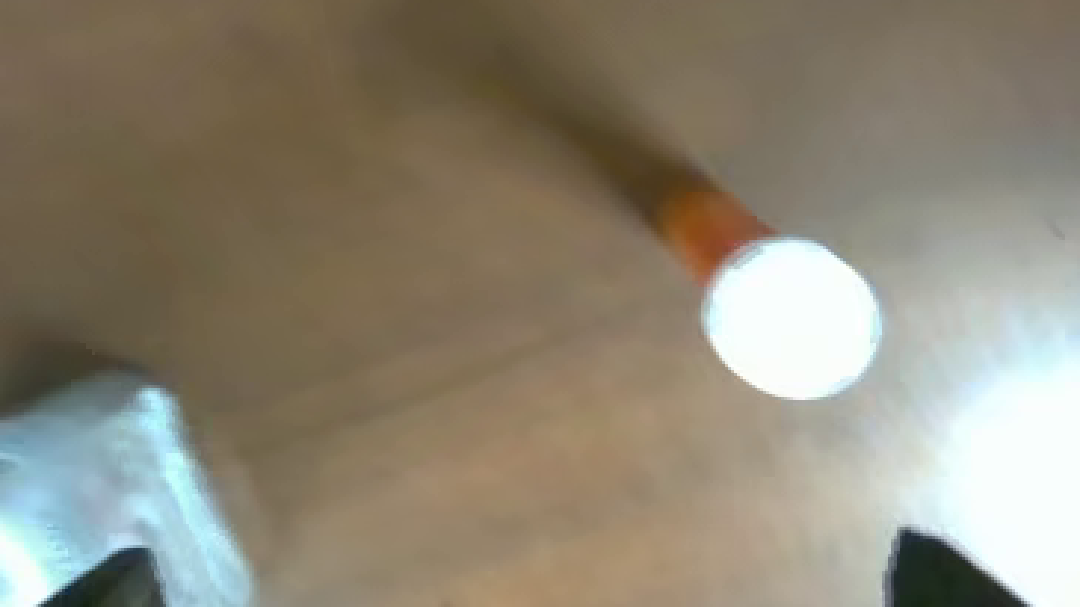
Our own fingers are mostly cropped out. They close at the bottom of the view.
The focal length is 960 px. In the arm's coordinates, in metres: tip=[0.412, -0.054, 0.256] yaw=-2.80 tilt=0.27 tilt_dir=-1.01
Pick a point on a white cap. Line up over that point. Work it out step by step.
White cap: at (788, 309)
Spot straight below the gripper: (536, 229)
Offset right in the image ~ 0.059 m
Offset up in the image ~ 0.001 m
Image right, in the arm's axes = (cos(yaw), sin(yaw)) = (cos(-2.80), sin(-2.80)) = (-0.942, -0.335)
Image up, in the arm's axes = (-sin(yaw), cos(yaw)) = (0.335, -0.942)
Move = offset right * image right + offset up * image up = 0.059 * (-0.942, -0.335) + 0.001 * (0.335, -0.942) = (-0.055, -0.021) m
New position = tip + move = (0.412, -0.054) + (-0.055, -0.021) = (0.357, -0.075) m
Distance to move = sqrt((-0.055)**2 + (-0.021)**2) = 0.059 m
Already lined up (within 0.02 m)? 0.059 >= 0.02, so no
